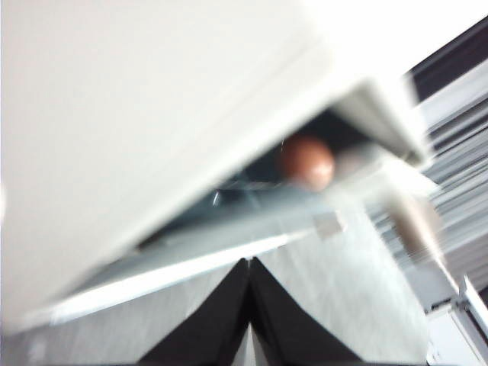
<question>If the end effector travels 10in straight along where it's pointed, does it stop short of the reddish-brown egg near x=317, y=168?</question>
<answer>No</answer>
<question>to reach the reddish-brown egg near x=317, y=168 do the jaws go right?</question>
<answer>Yes</answer>
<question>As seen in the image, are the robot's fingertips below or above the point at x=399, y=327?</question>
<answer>Above</answer>
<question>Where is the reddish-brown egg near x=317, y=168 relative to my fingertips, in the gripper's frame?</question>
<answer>2.3in right, 0.9in down and 7.1in forward</answer>
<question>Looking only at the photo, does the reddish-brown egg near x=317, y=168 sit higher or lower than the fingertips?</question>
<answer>Higher</answer>
